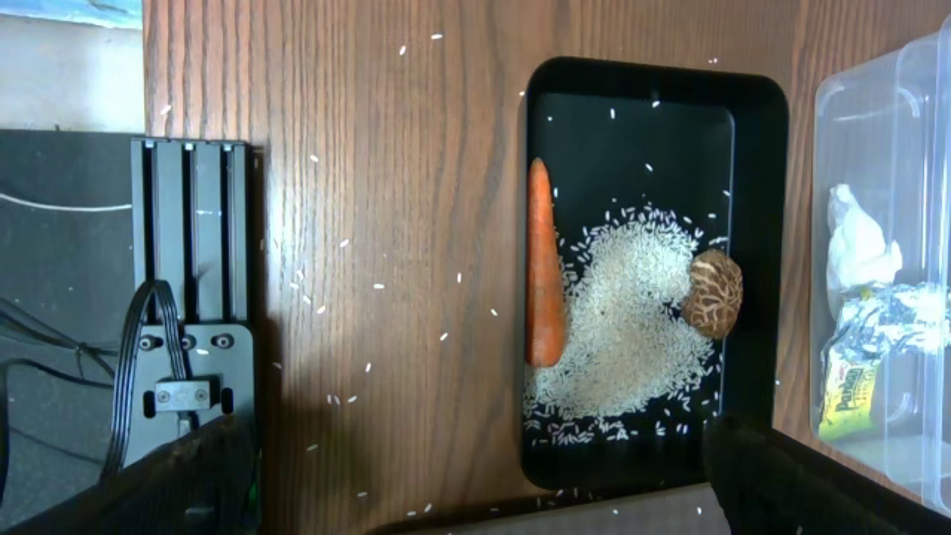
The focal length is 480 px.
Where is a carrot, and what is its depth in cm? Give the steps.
Location: (546, 297)
Edge pixels: (545, 366), (547, 173)
Apparent size = sqrt((547 - 545)^2 + (366 - 173)^2) = 193 px
Real size ≈ 12.5 cm
Depth = focal length * real size / apparent size = 480 * 12.5 / 193 = 31.1 cm
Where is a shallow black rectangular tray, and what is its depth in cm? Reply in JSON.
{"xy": [708, 138], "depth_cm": 35.1}
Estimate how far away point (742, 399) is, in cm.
36.1
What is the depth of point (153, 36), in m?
0.274
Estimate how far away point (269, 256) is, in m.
0.298
